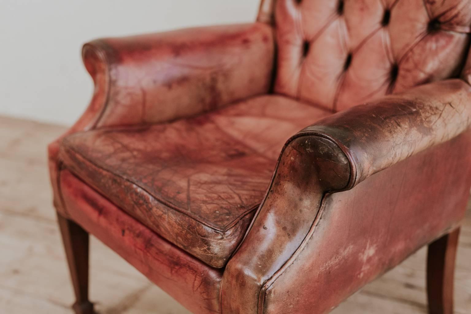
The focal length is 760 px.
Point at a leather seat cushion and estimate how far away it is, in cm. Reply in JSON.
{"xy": [191, 170], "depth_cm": 146.0}
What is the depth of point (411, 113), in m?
1.30
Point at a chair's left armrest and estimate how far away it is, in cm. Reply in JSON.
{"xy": [175, 73], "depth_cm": 172.2}
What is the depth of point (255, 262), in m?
1.25
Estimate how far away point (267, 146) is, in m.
1.62
